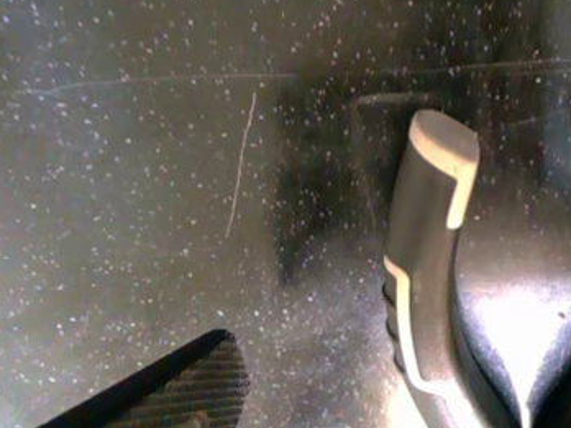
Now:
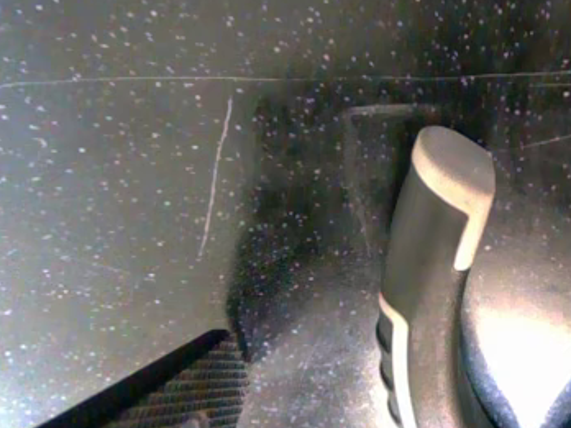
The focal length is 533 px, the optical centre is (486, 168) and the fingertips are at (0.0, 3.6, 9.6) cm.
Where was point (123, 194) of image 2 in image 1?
[163, 178]
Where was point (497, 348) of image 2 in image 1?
[490, 310]
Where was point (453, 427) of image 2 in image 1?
[452, 373]
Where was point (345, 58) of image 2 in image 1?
[351, 55]
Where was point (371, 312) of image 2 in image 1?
[377, 279]
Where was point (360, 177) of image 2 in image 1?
[365, 158]
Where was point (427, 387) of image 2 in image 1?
[427, 336]
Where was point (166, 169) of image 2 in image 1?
[199, 156]
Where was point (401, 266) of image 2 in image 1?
[401, 229]
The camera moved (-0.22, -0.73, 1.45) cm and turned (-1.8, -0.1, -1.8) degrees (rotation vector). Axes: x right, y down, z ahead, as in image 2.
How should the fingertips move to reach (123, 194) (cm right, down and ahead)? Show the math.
In image 1: (163, 178)
Lens distortion: small
With the camera's turn undone = (163, 178) rotated by (1.8, 0.1, 1.8) degrees = (164, 151)
Disparity in y = 151 - 194 = -43 px
Pixels from centre = 151 - 168 = -17 px
Depth = (focal length · move down - pixels from centre · move ahead) / disparity = (533 · (-0.73) - (-17) · 1.45) / (-43) = (-389.09 - (-24.65)) / (-43) = -364.44 / (-43) = 8.5 cm
Right of the camera = (x - centre x) · depth / focal length = (123 - 486) · 8.5 / 533 = -5.8 cm
Down from the camera = (y - centre y) · depth / focal length = (194 - 168) · 8.5 / 533 = 0.4 cm
From the fingertips = (right, down, depth) - fingertips = (-5.8, 0.4, 8.5) - (0.0, 3.6, 9.6) = (-5.8, -3.2, -1.1) cm
Between the fingers? no
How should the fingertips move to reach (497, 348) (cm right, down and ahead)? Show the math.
In image 1: (490, 310)
Lens distortion: small
With the camera's turn undone = (490, 310) rotated by (1.8, 0.1, 1.8) degrees = (487, 292)
Disparity in y = 292 - 348 = -56 px
Pixels from centre = 292 - 168 = 124 px
Depth = (focal length · move down - pixels from centre · move ahead) / disparity = (533 · (-0.73) - 124 · 1.45) / (-56) = (-389.09 - 179.8) / (-56) = -568.89 / (-56) = 10.2 cm
Right of the camera = (x - centre x) · depth / focal length = (497 - 486) · 10.2 / 533 = 0.2 cm
Down from the camera = (y - centre y) · depth / focal length = (348 - 168) · 10.2 / 533 = 3.4 cm
From the fingertips = (right, down, depth) - fingertips = (0.2, 3.4, 10.2) - (0.0, 3.6, 9.6) = (0.2, -0.2, 0.6) cm
Between the fingers? maybe
